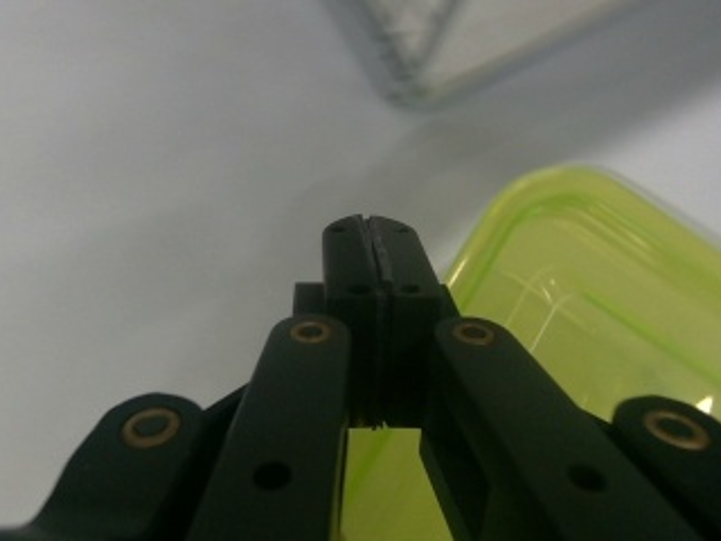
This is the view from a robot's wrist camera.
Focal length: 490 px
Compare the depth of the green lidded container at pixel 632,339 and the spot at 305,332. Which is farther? The green lidded container at pixel 632,339
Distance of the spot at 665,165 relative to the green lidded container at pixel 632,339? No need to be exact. 6 centimeters
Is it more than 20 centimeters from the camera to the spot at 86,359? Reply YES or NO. NO
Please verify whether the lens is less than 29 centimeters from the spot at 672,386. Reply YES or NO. YES
